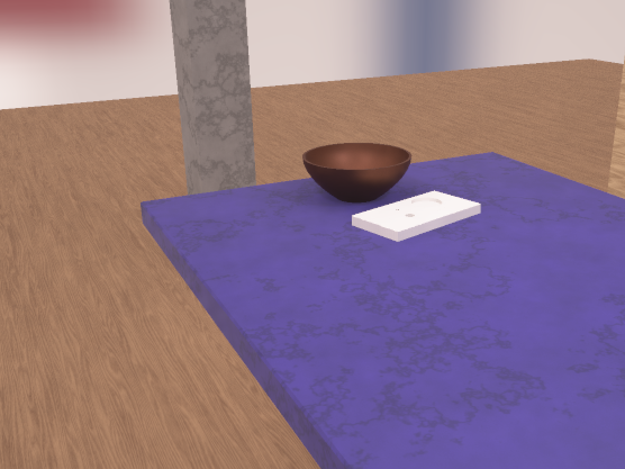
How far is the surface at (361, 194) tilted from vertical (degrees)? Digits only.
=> 46
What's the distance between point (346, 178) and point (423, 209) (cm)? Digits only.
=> 9
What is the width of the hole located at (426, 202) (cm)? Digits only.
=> 4
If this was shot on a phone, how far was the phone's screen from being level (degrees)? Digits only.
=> 70
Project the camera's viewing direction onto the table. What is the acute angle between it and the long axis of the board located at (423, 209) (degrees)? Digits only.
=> 51
